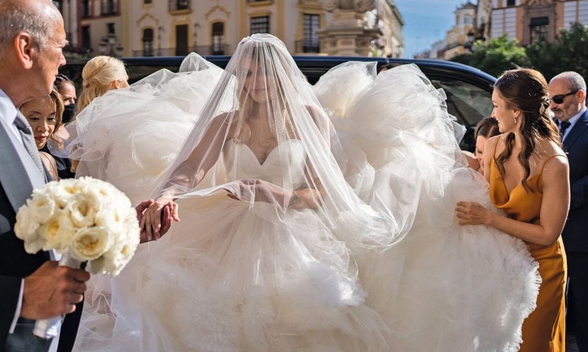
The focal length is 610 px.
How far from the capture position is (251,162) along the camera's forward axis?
11.2 ft

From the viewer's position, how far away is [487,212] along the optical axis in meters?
3.33

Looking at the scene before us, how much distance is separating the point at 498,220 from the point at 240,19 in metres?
25.7

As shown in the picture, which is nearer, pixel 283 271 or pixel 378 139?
pixel 283 271

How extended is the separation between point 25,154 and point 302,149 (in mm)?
1690

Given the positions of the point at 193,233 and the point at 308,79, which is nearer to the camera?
the point at 193,233

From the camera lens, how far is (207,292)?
292cm

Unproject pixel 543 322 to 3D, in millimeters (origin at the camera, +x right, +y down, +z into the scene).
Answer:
(1376, 811, 3383)

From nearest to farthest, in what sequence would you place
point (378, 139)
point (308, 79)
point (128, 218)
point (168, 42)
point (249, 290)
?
point (128, 218)
point (249, 290)
point (378, 139)
point (308, 79)
point (168, 42)

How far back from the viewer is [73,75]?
658 centimetres

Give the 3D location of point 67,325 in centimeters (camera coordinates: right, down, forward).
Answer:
(-80, 53, 215)

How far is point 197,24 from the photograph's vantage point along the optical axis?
82.1 ft

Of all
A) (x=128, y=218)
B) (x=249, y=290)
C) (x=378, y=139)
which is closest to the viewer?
(x=128, y=218)

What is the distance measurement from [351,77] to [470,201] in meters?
1.28

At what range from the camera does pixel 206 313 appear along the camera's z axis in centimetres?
286

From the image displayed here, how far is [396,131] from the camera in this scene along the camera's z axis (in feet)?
12.4

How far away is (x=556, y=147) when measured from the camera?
331 cm

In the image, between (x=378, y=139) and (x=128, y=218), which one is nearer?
(x=128, y=218)

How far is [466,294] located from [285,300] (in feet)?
3.13

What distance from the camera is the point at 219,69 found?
182 inches

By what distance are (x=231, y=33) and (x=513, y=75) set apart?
963 inches

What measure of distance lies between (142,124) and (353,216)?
151 centimetres

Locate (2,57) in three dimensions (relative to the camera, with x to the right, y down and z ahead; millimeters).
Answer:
(-912, -371, 1892)
